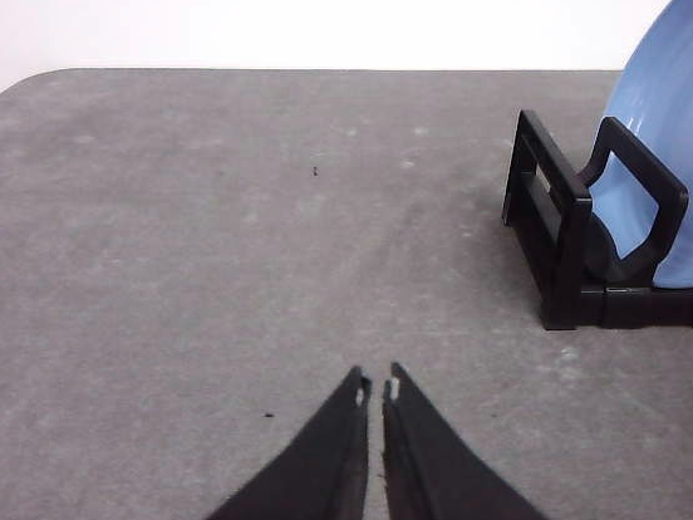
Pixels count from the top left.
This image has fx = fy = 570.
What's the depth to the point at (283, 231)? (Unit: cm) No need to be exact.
39 centimeters
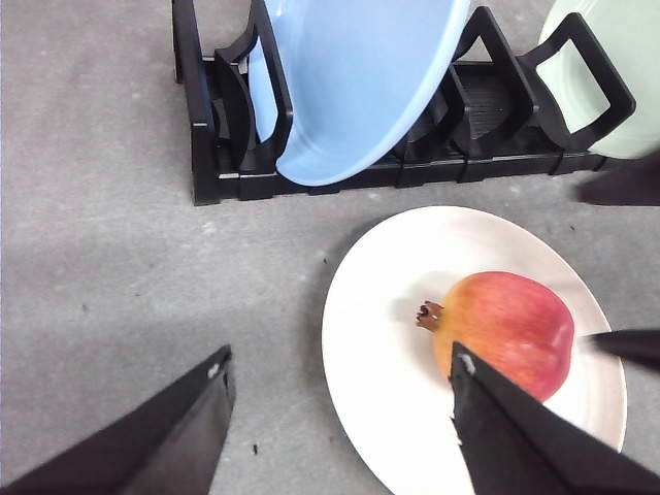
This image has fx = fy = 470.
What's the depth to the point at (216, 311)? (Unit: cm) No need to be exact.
29 centimeters
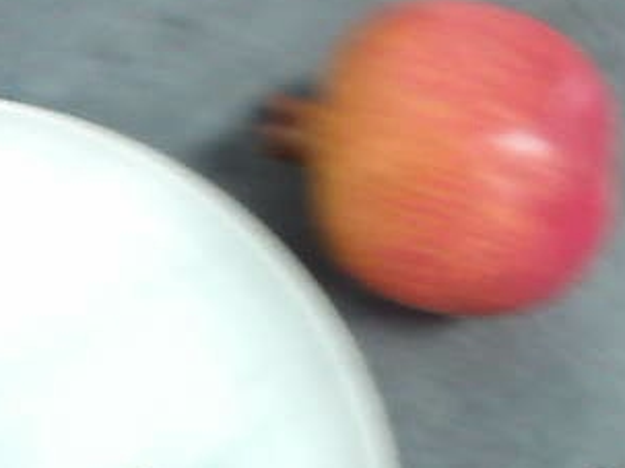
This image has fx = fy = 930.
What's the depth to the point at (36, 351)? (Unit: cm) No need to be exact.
23 centimeters
